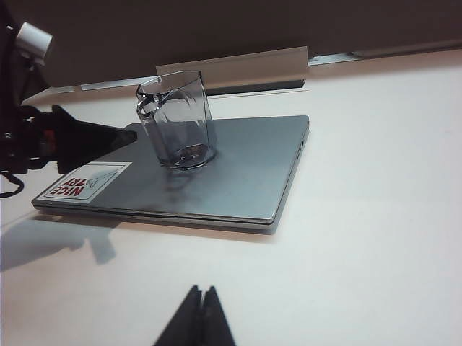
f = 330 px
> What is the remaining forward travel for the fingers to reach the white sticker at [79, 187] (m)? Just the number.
0.291
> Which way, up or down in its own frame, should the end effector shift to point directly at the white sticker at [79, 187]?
down
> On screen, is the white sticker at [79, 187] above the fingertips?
yes
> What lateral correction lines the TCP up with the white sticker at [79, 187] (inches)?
7.9 left
